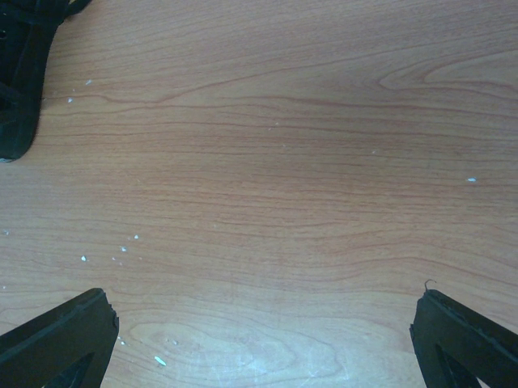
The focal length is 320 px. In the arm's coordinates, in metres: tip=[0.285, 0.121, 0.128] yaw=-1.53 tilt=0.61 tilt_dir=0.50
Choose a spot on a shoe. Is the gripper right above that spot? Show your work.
Shoe: at (29, 22)
Spot straight below the gripper: (317, 261)
Error right in the image ≈ -0.239 m
Error up in the image ≈ 0.195 m
Image right, in the arm's axes = (cos(yaw), sin(yaw)) = (cos(-1.53), sin(-1.53)) = (0.041, -0.999)
Image up, in the arm's axes = (-sin(yaw), cos(yaw)) = (0.999, 0.041)
Move = error right · image right + error up · image up = -0.239 · (0.041, -0.999) + 0.195 · (0.999, 0.041) = (0.185, 0.247) m
New position = tip + move = (0.285, 0.121) + (0.185, 0.247) = (0.470, 0.368) m
Length of the move = √(0.185² + 0.247²) = 0.309 m
Lined up (within 0.02 m)? 0.309 ≥ 0.02, so no
